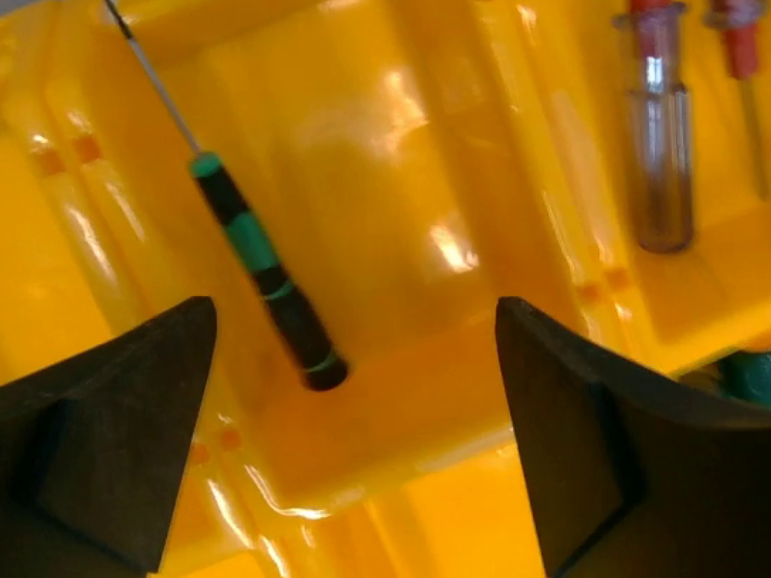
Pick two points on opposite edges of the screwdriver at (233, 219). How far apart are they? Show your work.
Physical span ≈ 15.3 cm
Edges: (106, 7), (334, 386)
Apparent span = √((334 - 106)² + (386 - 7)²) = 442 px
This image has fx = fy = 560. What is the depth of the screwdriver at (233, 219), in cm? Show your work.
Distance = focal length · physical span / apparent span = 560 · 15.3 / 442 = 19.4 cm
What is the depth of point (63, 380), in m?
0.09
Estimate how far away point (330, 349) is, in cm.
21.8
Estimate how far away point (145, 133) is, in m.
0.17
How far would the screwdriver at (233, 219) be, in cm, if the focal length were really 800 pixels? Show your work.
Distance = focal length · physical span / apparent span = 800 · 15.3 / 442 = 27.7 cm
